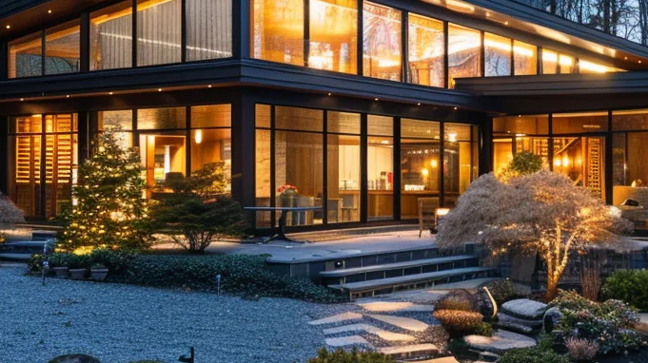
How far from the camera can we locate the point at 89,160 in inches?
493

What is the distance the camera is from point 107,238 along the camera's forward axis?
12265 mm

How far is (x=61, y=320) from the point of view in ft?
27.4

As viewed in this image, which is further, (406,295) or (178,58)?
(178,58)

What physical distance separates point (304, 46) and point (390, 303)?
21.0 feet

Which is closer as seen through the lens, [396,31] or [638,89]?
[638,89]

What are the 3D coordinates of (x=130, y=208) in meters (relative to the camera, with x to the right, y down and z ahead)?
(-2.96, 0.42, 12.37)

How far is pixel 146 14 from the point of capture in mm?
15404

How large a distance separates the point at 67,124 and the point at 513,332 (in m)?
11.3

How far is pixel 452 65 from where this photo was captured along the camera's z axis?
17395mm

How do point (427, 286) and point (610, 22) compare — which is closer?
point (427, 286)

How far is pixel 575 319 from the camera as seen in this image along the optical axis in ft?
27.5

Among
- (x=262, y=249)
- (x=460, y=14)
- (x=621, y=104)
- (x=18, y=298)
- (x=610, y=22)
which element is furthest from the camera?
(x=610, y=22)

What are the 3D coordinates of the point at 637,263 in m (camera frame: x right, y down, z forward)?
(5.18, 1.37, 11.97)

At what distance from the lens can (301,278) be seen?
10.3m

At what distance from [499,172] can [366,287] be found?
229 inches

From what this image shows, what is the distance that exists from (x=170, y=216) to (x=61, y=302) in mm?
2782

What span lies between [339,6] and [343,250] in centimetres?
577

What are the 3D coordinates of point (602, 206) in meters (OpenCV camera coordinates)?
(3.83, 0.35, 9.98)

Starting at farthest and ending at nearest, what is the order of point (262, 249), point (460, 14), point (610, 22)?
point (610, 22) → point (460, 14) → point (262, 249)

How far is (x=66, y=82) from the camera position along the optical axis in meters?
15.4

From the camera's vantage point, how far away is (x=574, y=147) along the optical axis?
15.4 meters

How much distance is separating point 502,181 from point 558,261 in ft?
4.68
